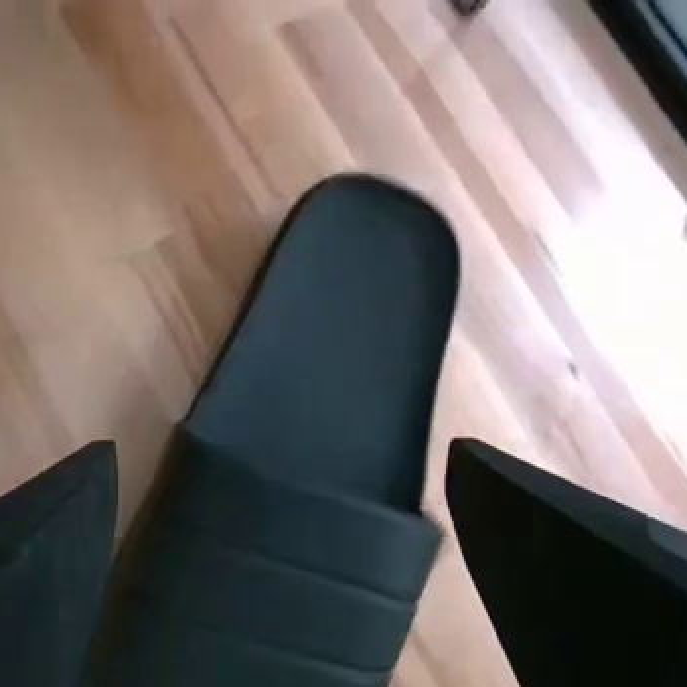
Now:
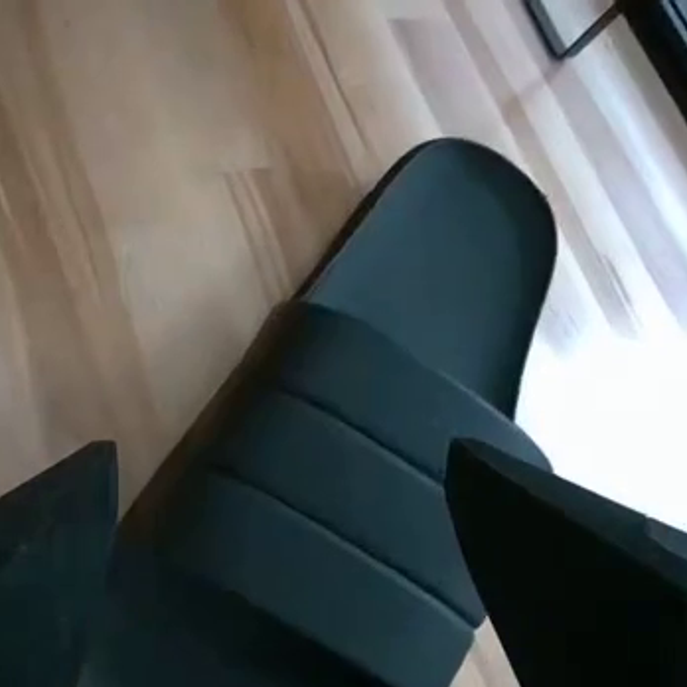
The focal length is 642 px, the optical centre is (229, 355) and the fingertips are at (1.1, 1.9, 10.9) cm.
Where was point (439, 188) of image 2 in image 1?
[337, 234]
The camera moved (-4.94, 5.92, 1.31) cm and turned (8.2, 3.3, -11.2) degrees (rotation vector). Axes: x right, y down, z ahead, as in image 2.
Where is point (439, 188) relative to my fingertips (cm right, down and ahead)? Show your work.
Match in image 1: (337, 234)
Lens distortion: small
With the camera's turn undone = (337, 234) rotated by (-8.2, -3.3, 11.2) degrees = (310, 346)
Parallax in y = 346 - 188 = 158 px
Pixels from centre = 346 - 355 = -9 px
Depth = (focal length · move down - pixels from centre · move ahead) / parallax = (642 · 5.92 - (-9) · 1.31) / 158 = (3800.64 - (-11.79)) / 158 = 3812.43 / 158 = 24.1 cm
Right of the camera = (x - centre x) · depth / focal length = (439 - 229) · 24.1 / 642 = 7.9 cm
Down from the camera = (y - centre y) · depth / focal length = (188 - 355) · 24.1 / 642 = -6.3 cm
From the fingertips = (right, down, depth) - fingertips = (7.9, -6.3, 24.1) - (1.1, 1.9, 10.9) = (6.8, -8.2, 13.2) cm
Would closing now pinch that exact spot? no
